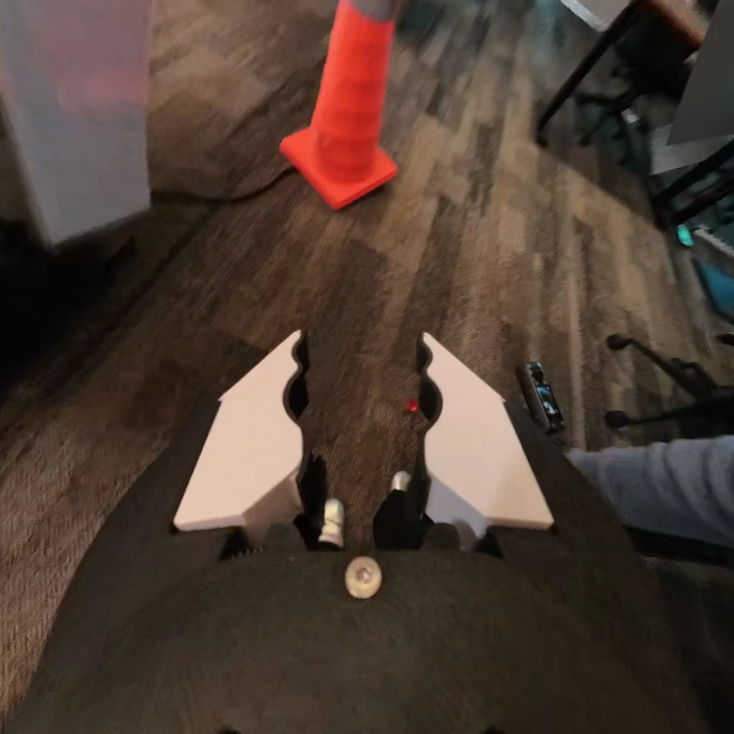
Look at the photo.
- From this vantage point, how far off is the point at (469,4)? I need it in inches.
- 94 in.
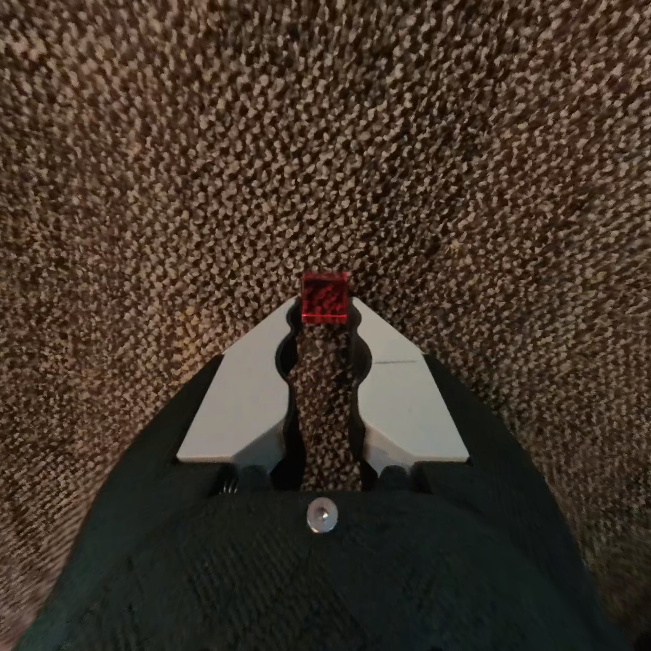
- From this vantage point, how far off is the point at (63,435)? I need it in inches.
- 8 in.
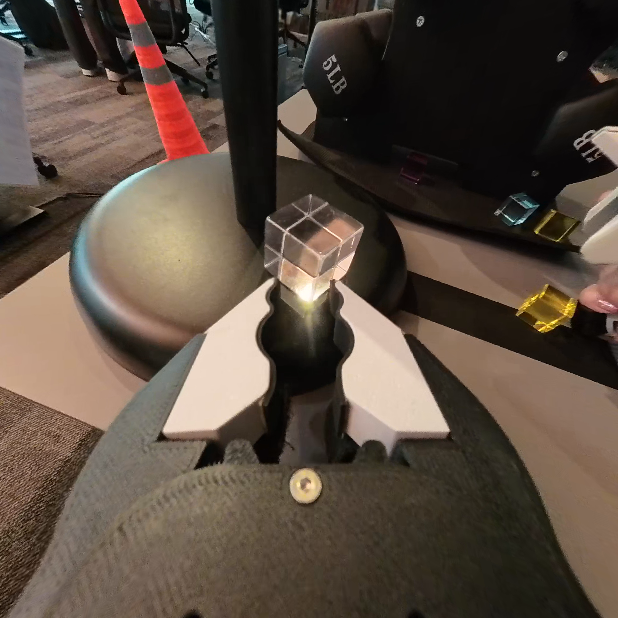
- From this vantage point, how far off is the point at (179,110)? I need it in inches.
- 48 in.
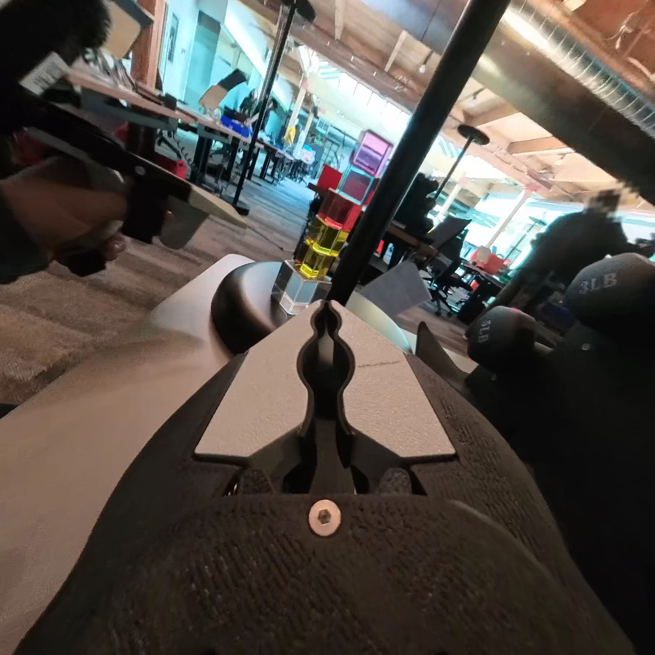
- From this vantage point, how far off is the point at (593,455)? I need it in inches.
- 9 in.
